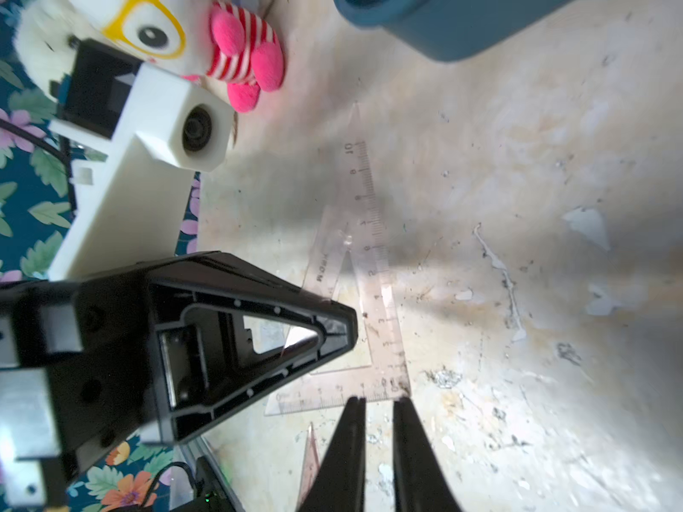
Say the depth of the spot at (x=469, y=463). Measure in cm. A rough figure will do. I'd estimate 14 centimeters.
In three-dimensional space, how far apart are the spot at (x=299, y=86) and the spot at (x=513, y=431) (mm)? Looks like 318 millimeters.
